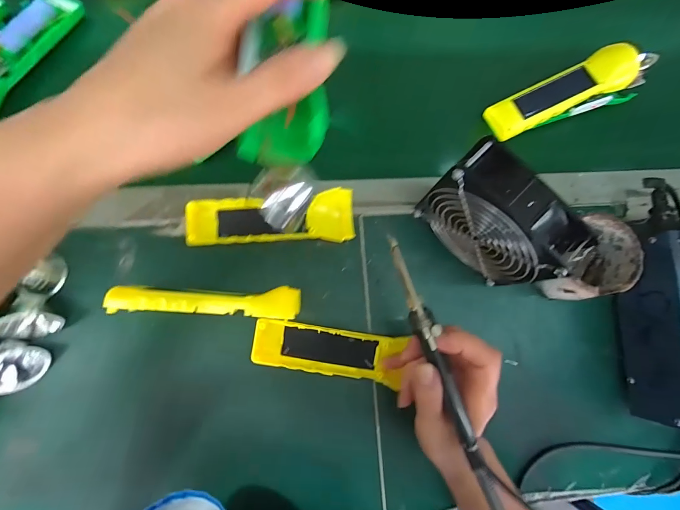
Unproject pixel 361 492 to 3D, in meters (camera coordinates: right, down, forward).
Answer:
(0.020, 0.224, 0.312)

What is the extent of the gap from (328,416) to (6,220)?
0.29 m

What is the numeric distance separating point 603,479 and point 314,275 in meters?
0.35

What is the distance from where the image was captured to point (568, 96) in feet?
1.17

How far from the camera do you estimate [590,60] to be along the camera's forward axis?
0.36 meters

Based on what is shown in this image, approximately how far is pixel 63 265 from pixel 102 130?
0.27m

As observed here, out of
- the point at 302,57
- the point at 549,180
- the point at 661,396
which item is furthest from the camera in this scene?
the point at 549,180

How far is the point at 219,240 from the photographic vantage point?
33.1 cm

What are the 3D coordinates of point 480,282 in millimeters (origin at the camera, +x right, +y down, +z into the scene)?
(150, 30, 352)

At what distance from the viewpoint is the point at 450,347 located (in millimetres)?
241

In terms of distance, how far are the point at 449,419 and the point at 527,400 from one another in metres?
0.14

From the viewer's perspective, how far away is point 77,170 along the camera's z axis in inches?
5.16

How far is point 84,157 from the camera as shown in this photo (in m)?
0.13

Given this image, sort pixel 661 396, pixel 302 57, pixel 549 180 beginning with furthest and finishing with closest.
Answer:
pixel 549 180, pixel 661 396, pixel 302 57

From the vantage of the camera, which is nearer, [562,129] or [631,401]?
[631,401]

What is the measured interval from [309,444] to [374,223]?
23.3 cm

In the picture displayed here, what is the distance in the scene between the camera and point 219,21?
0.15 meters

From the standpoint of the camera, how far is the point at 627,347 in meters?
0.33

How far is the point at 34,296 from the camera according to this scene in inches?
12.12

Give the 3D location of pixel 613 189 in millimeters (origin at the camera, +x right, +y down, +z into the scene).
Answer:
(312, -75, 376)

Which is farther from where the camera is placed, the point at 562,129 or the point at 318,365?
the point at 562,129

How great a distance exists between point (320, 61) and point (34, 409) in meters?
0.38

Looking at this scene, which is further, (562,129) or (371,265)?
(562,129)
